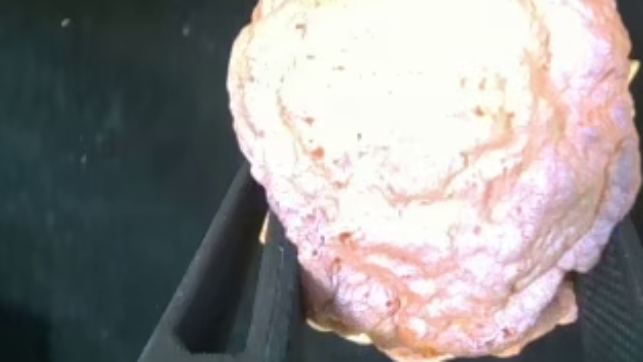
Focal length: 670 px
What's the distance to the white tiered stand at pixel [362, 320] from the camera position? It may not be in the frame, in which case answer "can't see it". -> can't see it
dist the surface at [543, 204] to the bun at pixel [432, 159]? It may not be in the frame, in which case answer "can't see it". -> roughly 1.7cm
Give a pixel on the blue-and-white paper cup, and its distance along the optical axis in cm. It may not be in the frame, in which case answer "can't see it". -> can't see it
